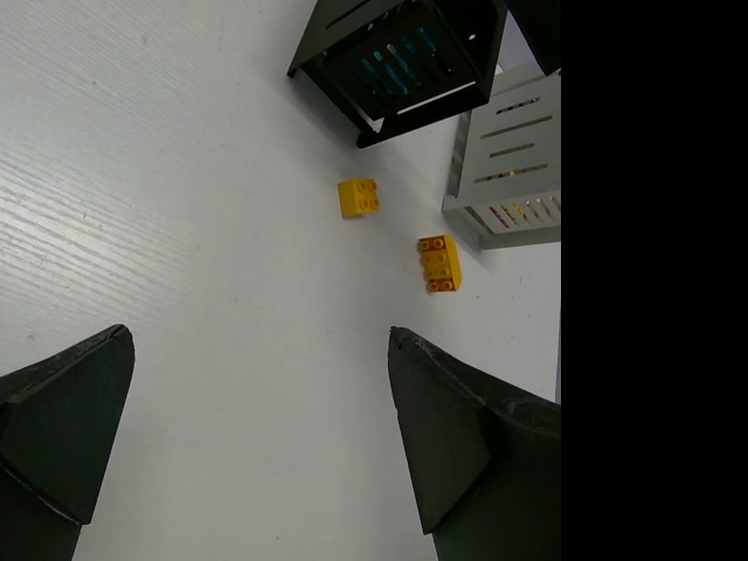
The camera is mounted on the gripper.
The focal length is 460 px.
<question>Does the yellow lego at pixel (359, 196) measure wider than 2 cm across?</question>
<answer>Yes</answer>
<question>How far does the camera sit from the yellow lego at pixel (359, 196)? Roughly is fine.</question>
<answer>Roughly 42 cm</answer>
